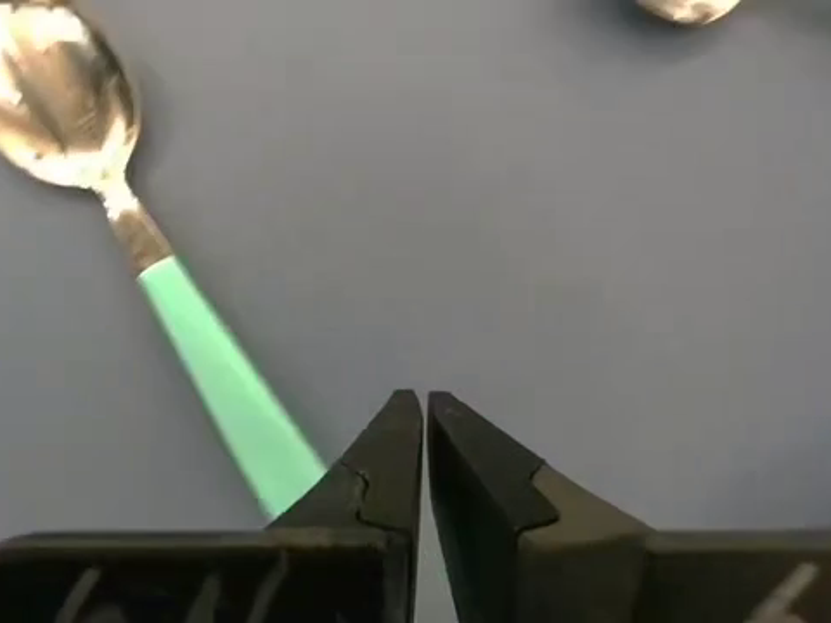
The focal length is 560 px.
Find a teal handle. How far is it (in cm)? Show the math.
Location: (283, 468)
Edges: (202, 398), (252, 365)
Size in pixels = sqrt((252 - 202)**2 + (398 - 365)**2) = 60 px
True size ~ 1.6 cm
Depth = focal length * true size / size in pixels = 560 * 1.6 / 60 = 14.9 cm
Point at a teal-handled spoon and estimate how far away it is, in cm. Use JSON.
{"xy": [40, 80], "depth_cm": 13.8}
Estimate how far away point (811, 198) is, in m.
0.167
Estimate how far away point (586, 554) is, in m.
0.044
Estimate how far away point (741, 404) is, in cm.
16.4
